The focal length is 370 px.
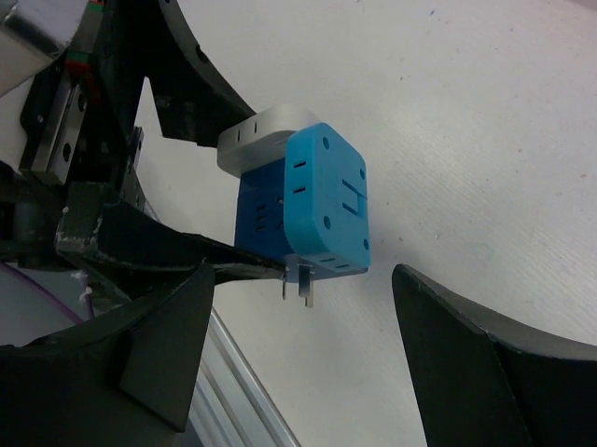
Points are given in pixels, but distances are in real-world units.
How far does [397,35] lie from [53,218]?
31.8 cm

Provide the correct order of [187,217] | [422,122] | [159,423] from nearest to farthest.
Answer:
[159,423]
[422,122]
[187,217]

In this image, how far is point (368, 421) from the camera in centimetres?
29.5

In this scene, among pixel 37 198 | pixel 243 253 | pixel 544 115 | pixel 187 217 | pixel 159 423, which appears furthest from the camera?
pixel 187 217

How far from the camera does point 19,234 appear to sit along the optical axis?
0.506 feet

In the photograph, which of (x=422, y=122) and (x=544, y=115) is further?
(x=422, y=122)

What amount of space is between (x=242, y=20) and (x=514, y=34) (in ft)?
0.959

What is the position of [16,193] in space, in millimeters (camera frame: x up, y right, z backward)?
(14, -112, -140)

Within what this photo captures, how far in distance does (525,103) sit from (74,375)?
0.322 m

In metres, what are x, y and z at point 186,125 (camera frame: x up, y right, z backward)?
(0.059, -0.068, -0.208)

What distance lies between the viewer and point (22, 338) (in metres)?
0.509

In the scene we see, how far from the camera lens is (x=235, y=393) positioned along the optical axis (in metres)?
0.354

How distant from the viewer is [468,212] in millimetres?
284

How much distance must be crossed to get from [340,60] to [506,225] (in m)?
0.218

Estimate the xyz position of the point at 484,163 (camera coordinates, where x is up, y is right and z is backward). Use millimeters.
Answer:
(51, 139, -284)

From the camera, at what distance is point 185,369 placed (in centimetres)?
11.4

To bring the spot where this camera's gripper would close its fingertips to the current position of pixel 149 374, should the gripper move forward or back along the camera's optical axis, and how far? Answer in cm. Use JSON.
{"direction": "back", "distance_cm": 6.0}

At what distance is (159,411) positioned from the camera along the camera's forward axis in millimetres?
95

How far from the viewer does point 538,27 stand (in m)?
0.280

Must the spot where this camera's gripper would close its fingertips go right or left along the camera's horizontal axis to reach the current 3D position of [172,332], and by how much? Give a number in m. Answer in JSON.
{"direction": "left", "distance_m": 0.037}

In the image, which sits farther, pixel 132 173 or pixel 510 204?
pixel 510 204

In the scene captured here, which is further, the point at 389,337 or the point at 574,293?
the point at 389,337

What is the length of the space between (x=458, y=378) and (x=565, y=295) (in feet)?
0.709

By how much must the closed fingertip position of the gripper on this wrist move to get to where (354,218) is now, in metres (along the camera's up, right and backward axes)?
(0.023, 0.025, -0.025)

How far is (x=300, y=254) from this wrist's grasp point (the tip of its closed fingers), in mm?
11

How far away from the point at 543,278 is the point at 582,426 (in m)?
0.239

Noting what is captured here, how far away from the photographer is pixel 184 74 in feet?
0.568
